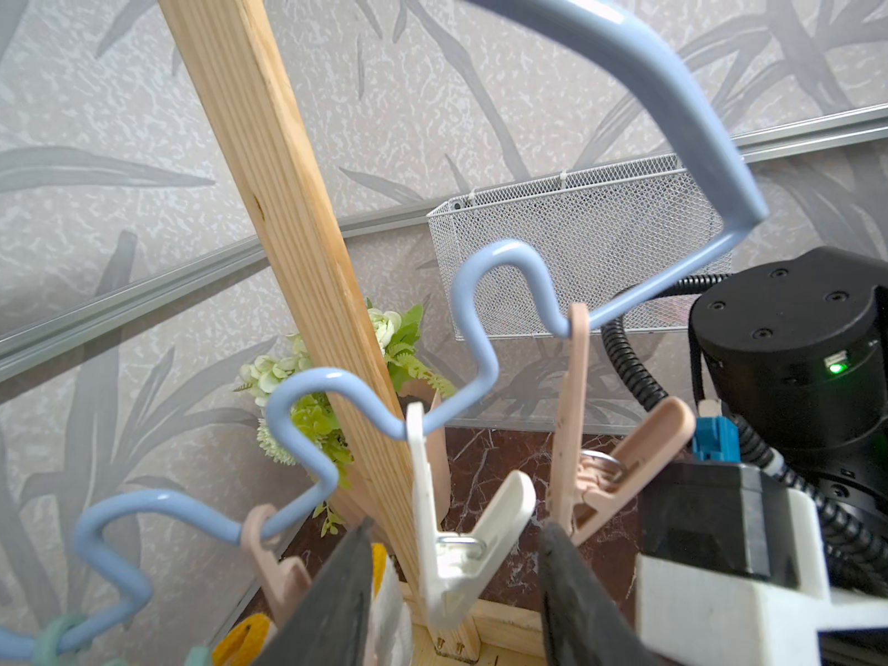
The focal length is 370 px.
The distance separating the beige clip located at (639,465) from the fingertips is 2 inches.
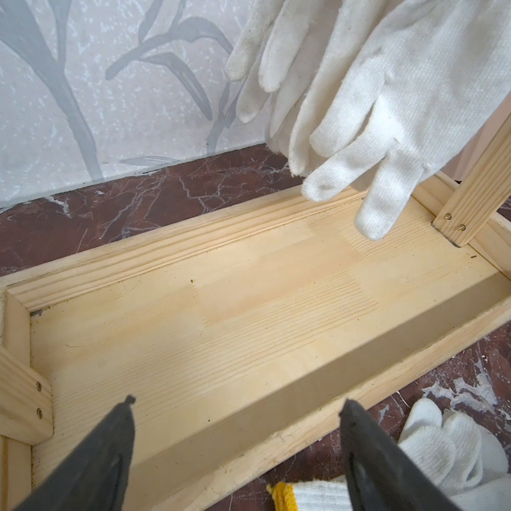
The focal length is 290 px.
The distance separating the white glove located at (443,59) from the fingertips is 9 inches.
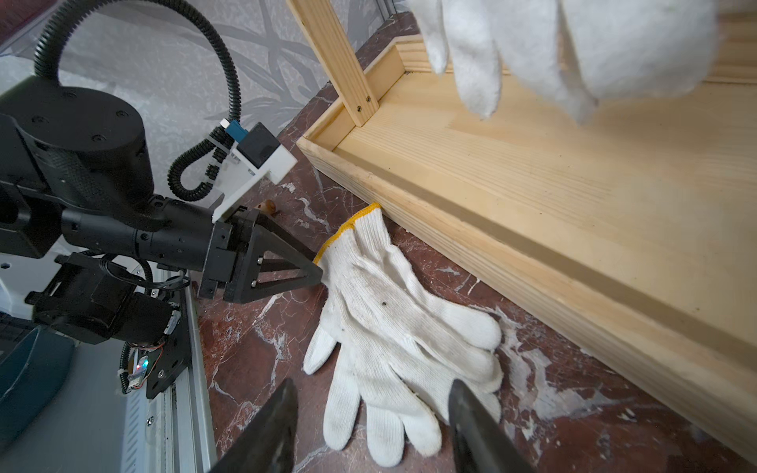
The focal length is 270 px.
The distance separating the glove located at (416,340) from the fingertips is 4 inches.
